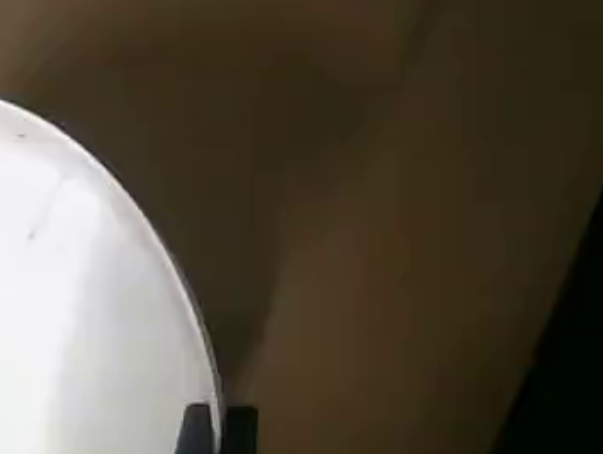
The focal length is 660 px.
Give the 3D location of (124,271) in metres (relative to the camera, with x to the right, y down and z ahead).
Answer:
(-0.046, 0.011, 0.168)

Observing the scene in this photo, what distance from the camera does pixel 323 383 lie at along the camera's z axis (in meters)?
0.510

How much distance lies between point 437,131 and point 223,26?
18.2 cm

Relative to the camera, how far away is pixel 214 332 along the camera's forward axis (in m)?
0.436

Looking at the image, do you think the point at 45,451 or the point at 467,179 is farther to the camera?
the point at 467,179

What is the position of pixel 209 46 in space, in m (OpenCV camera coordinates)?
(-0.050, -0.099, 0.355)

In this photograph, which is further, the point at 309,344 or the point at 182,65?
the point at 309,344

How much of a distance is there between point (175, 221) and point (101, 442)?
223mm

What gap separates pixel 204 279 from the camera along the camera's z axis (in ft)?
1.361

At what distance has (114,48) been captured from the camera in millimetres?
329

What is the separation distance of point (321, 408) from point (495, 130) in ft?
0.822

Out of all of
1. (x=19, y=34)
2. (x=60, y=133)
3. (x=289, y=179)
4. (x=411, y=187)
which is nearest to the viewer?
(x=60, y=133)

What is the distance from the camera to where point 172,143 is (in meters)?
0.367

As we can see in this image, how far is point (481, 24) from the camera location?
1.469ft

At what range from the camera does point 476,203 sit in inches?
20.33

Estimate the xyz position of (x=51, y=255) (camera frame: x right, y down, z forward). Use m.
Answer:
(-0.067, 0.008, 0.174)

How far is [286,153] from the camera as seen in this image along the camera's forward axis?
0.408 meters

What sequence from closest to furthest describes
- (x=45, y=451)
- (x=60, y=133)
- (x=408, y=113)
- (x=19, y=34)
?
(x=60, y=133) → (x=45, y=451) → (x=19, y=34) → (x=408, y=113)

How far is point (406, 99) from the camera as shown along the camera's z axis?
1.445ft

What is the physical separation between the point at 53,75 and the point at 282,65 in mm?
131

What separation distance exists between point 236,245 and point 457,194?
7.20 inches

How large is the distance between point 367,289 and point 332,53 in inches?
7.18

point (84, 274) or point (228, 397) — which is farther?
point (228, 397)
